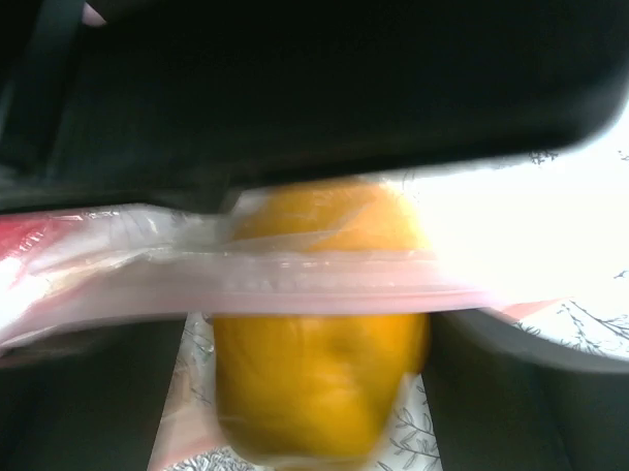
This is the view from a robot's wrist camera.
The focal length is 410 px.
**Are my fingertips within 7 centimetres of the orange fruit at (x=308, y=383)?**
Yes

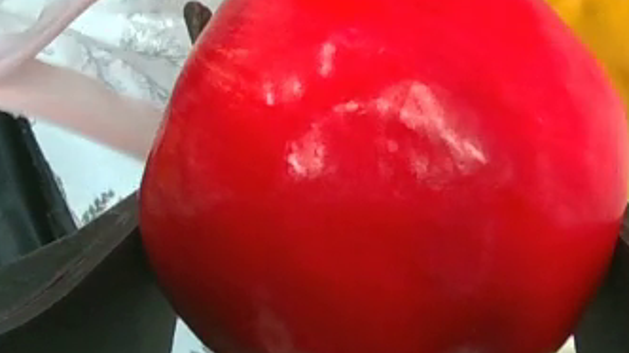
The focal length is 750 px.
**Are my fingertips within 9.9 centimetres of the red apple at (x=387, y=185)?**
Yes

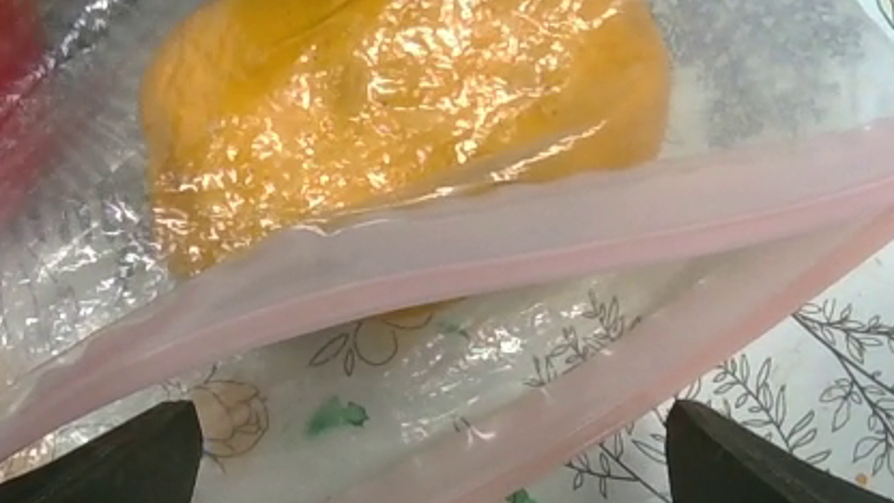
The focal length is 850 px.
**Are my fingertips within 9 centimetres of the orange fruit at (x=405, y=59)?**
Yes

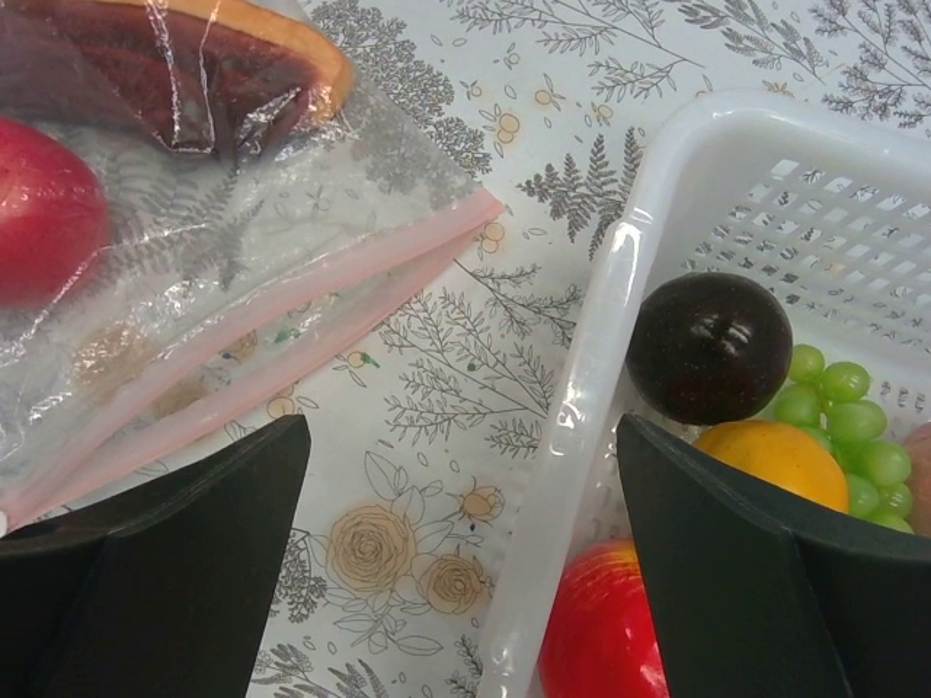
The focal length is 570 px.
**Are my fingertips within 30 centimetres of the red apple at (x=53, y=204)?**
Yes

